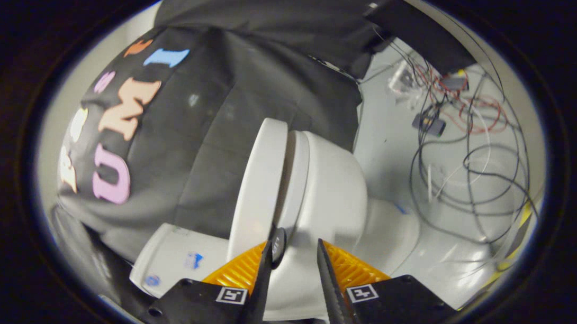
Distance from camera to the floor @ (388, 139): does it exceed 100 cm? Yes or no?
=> no
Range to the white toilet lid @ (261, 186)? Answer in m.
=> 0.151
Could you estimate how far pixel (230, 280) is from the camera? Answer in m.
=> 0.070
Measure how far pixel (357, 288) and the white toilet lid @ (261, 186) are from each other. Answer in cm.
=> 11.9
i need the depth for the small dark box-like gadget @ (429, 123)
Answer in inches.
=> 15.5
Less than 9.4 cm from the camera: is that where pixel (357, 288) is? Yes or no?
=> yes
